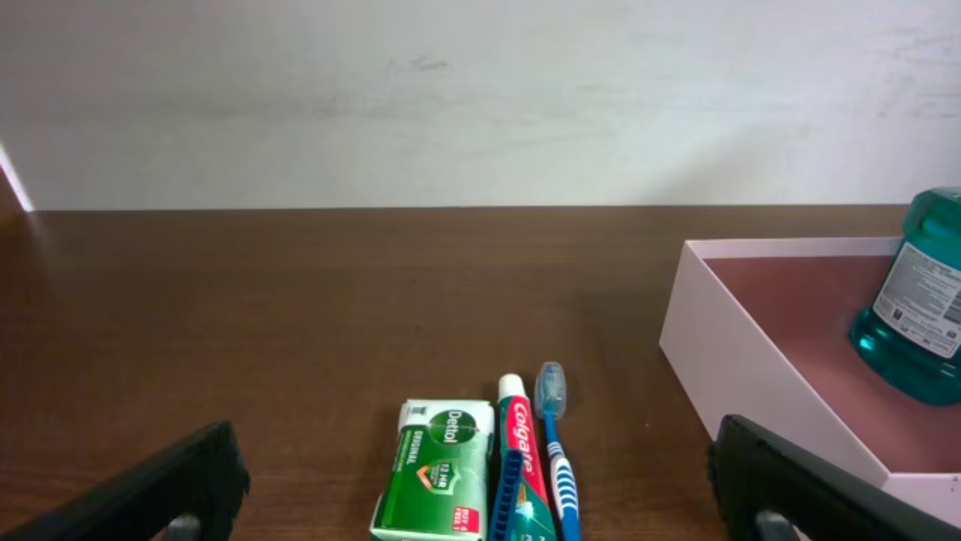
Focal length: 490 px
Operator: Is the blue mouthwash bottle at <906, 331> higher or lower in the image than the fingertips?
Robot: Higher
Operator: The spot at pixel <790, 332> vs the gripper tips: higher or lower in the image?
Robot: Higher
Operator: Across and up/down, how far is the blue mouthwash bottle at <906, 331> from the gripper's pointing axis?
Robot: 11.4 in to the right, then 4.3 in down
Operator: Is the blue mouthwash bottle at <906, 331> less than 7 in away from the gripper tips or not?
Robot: Nope
